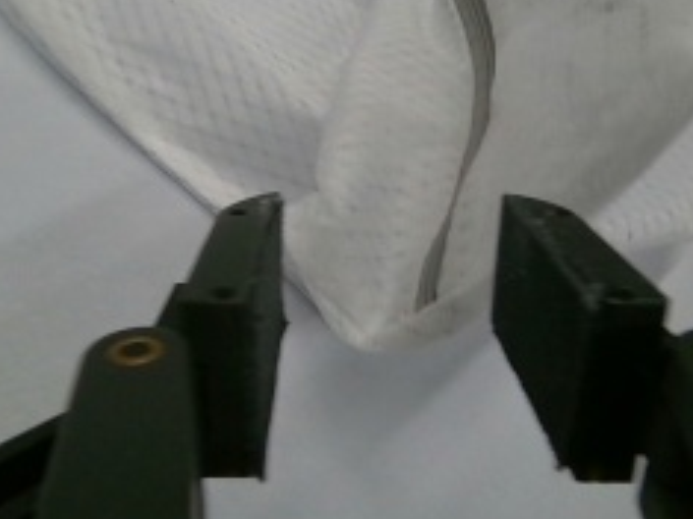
Need depth of point column 33, row 443 from the camera. 0.068 m
I'd like to know the distance between point column 57, row 181 and point column 664, row 255. 0.221 m
Please estimate how far point column 529, row 375 lies from point column 33, row 443. 0.065 m
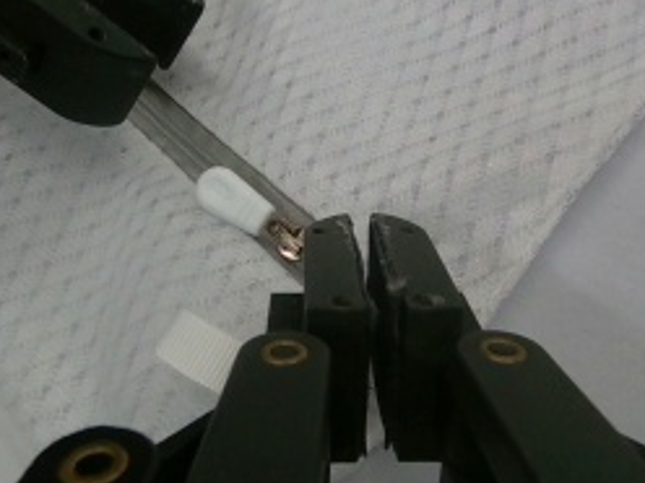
Need depth of point column 48, row 310 from the camera. 0.128 m
I'd like to know the distance between point column 443, row 193 and point column 48, row 310. 0.093 m
Please estimate how far point column 71, row 115 lies from point column 159, row 258. 0.037 m
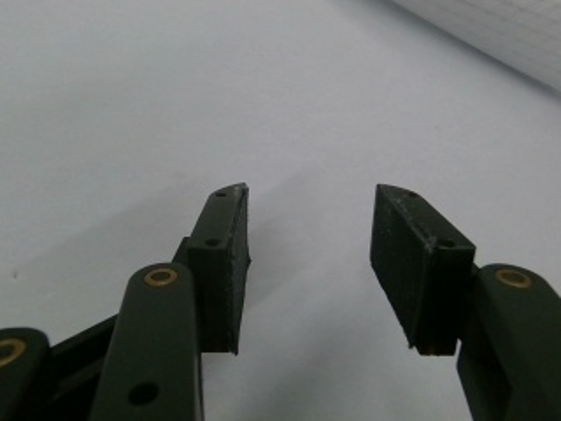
Need depth of point column 511, row 111 from the camera. 0.185 m
I'd like to know the distance between point column 111, row 286 and point column 27, row 128. 0.064 m
Please estimate how far point column 511, row 111 lies from point column 281, row 327. 0.153 m
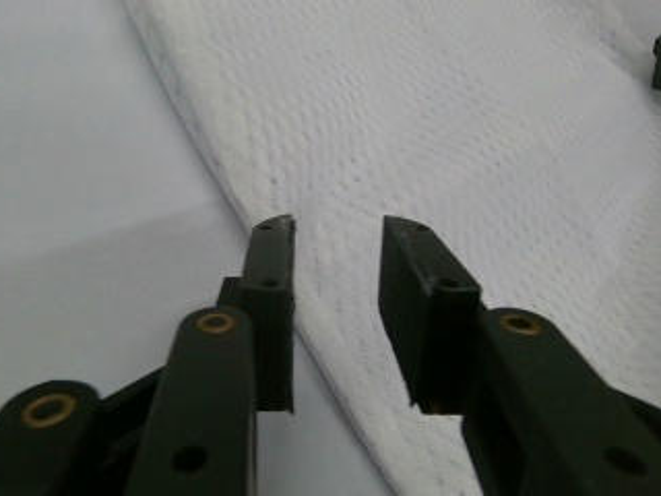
Need depth of point column 604, row 358 from the camera. 0.178 m
I'd like to know the distance between point column 151, row 352 and point column 624, row 290. 0.190 m
Please estimate how far point column 403, row 108 lies from point column 430, row 106. 0.015 m
